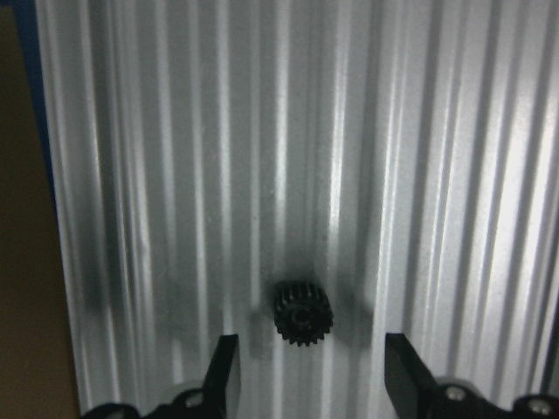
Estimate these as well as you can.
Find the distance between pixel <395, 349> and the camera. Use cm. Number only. 14.0
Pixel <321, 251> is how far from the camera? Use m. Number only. 0.152
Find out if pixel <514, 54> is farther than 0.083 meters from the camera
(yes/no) yes
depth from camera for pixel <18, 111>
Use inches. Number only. 5.4
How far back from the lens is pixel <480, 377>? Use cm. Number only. 16.6
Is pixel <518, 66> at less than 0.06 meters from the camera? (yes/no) no
